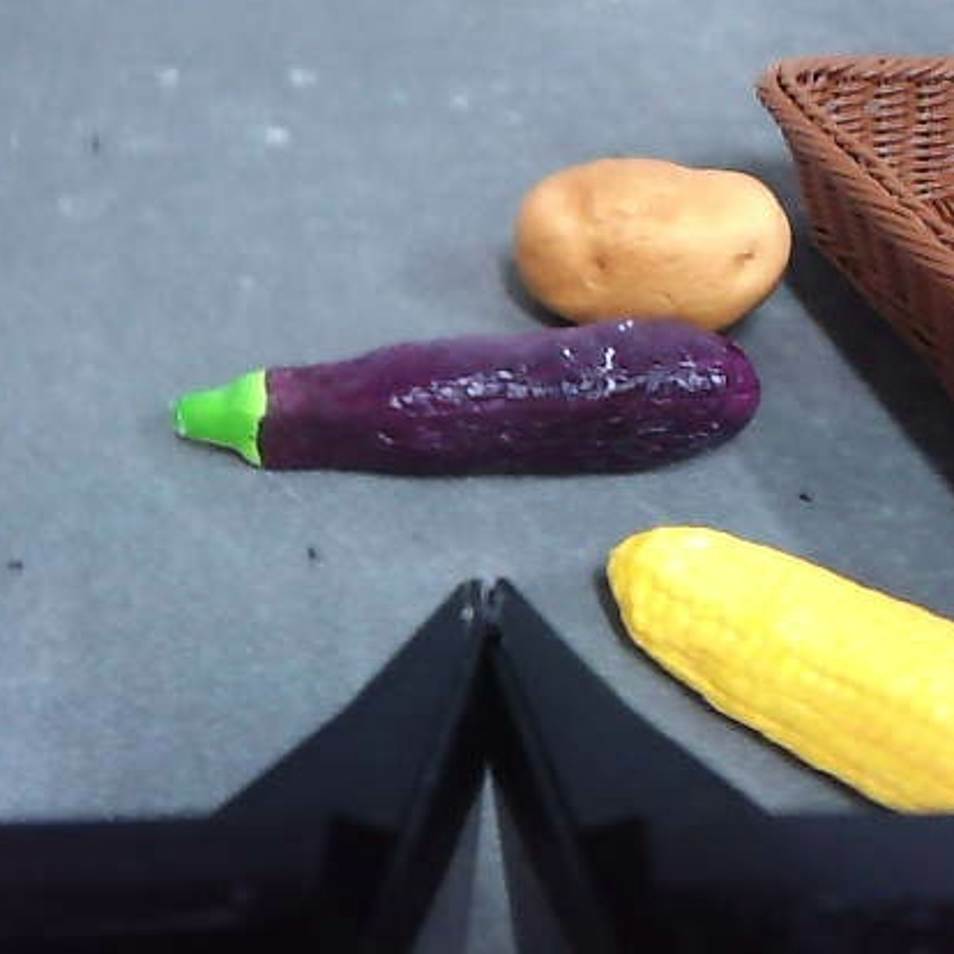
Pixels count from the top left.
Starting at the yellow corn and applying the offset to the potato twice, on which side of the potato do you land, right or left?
Left
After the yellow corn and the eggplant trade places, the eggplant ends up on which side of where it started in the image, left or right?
Right
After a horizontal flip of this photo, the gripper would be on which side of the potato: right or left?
Right
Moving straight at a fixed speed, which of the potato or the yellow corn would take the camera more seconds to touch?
The potato
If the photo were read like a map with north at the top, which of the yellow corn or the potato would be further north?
The potato
